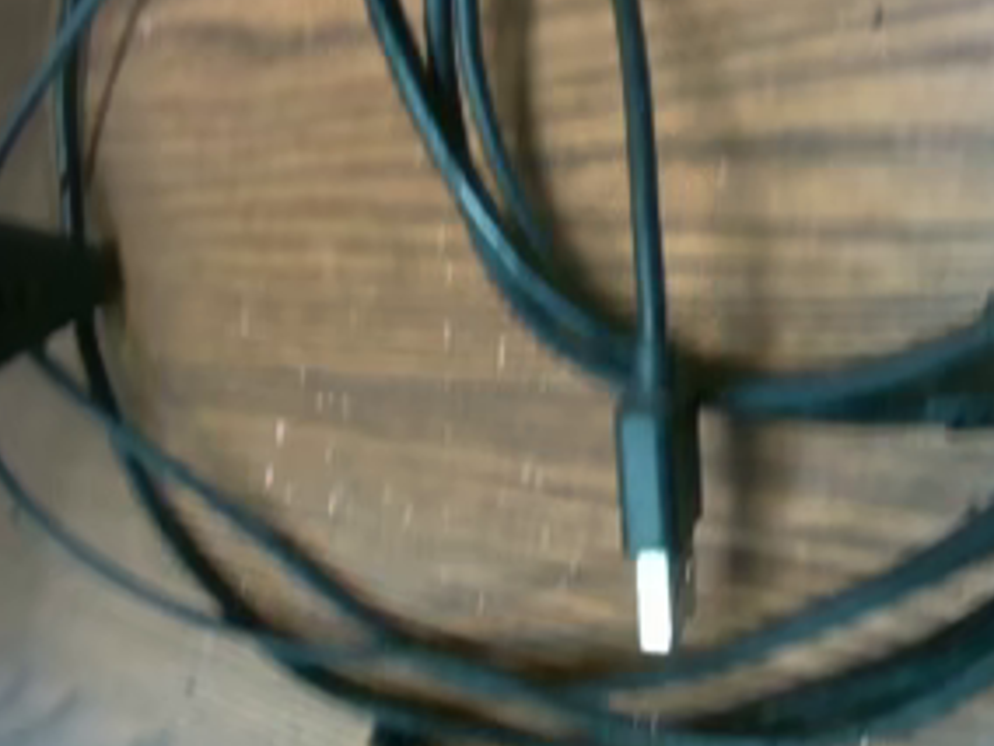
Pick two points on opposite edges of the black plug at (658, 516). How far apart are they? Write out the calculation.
True span ~ 3.5 cm
Endpoints: (658, 394), (658, 653)
Span in the image = 653 - 394 = 259 px
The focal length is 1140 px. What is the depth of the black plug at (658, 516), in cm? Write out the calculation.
Depth = focal length * true span / span in the image = 1140 * 3.5 / 259 = 15.4 cm
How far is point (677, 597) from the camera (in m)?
0.15
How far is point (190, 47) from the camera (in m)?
0.22
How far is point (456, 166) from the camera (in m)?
0.16
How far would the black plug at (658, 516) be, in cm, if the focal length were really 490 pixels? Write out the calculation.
Depth = focal length * true span / span in the image = 490 * 3.5 / 259 = 6.6 cm
